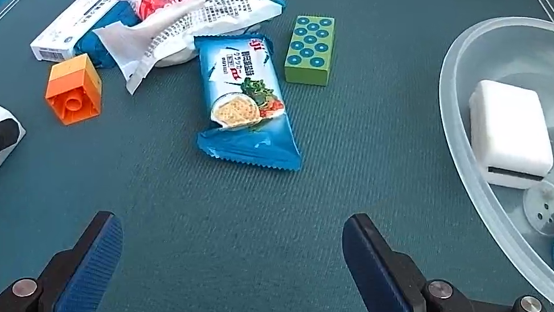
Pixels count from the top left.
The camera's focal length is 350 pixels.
**If you use the white sponge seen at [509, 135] as a reference, is the blue soda cracker packet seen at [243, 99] on the left or the right in the photo?**
Left.

**Does the green dotted block seen at [307, 63] measure narrower than 5 cm? Yes or no?**
Yes.

**For a robot that picked up the green dotted block seen at [307, 63], which way would it carry it to reach the white sponge, left or right in the frame?**
Right.

**would the green dotted block seen at [307, 63] travel farther from the camera or closer to it on its way to the white sponge?**
Closer.

**The white sponge stays where it is. Does the green dotted block seen at [307, 63] need to move up or down in the image to get there?**
Down.

